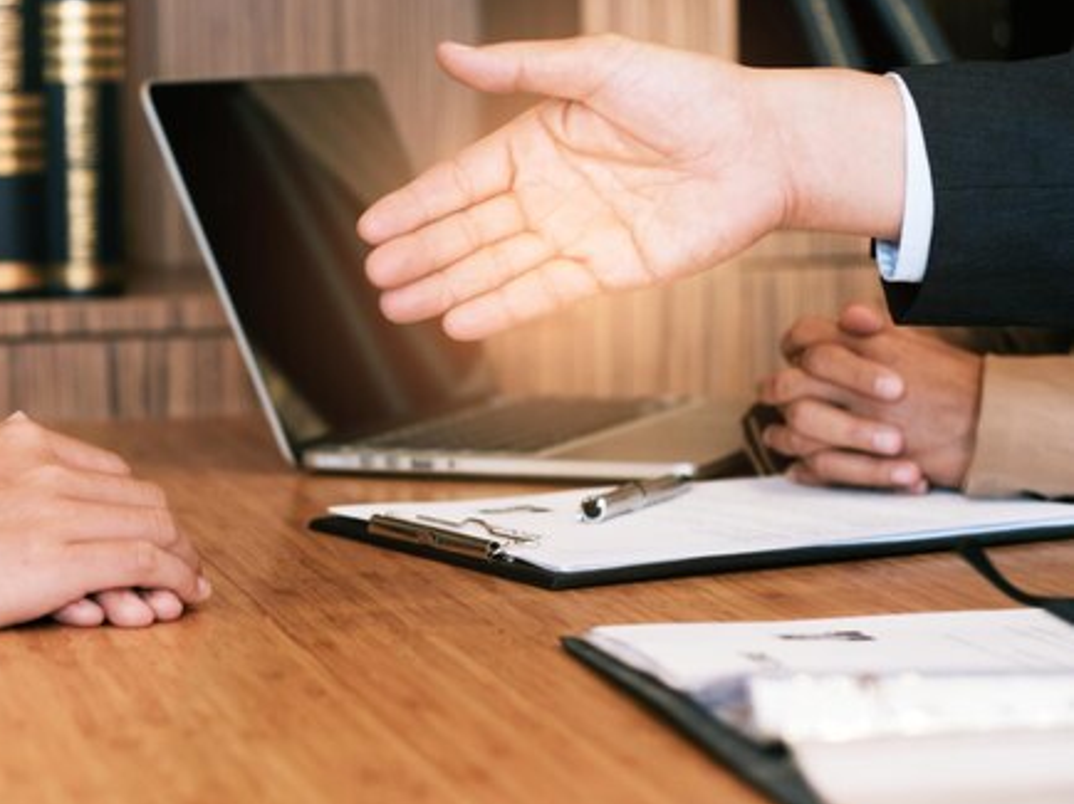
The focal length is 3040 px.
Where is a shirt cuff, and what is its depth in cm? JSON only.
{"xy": [914, 204], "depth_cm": 145.5}
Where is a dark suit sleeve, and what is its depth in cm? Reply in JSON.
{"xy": [996, 194], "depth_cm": 145.6}
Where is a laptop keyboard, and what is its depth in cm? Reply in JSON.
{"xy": [518, 424], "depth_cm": 185.6}
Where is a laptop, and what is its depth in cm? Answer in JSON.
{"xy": [332, 322], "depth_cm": 186.8}
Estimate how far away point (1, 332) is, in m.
1.981
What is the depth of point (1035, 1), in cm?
211.3
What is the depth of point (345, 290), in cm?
189.5
